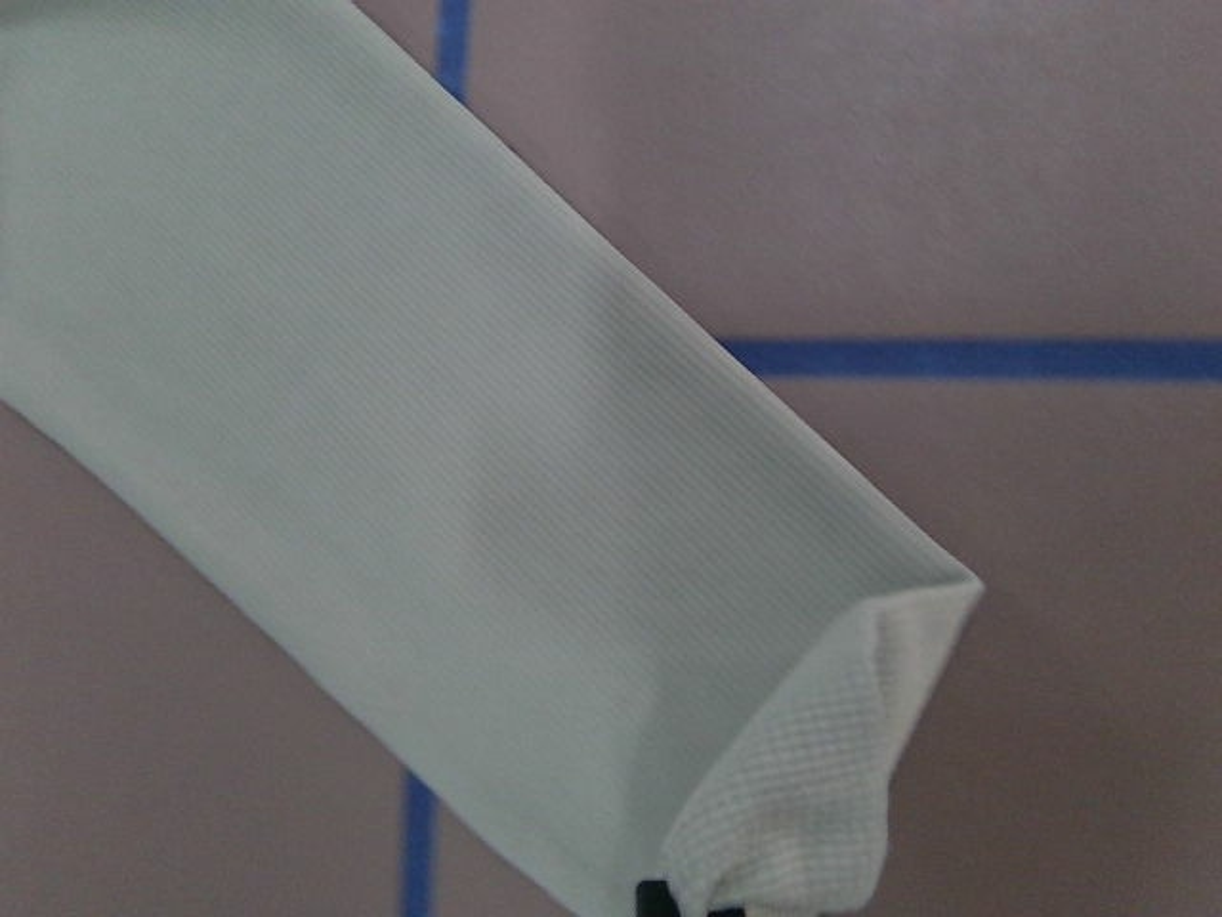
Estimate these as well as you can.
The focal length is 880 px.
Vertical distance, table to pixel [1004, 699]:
0.0 cm
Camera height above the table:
22.3 cm
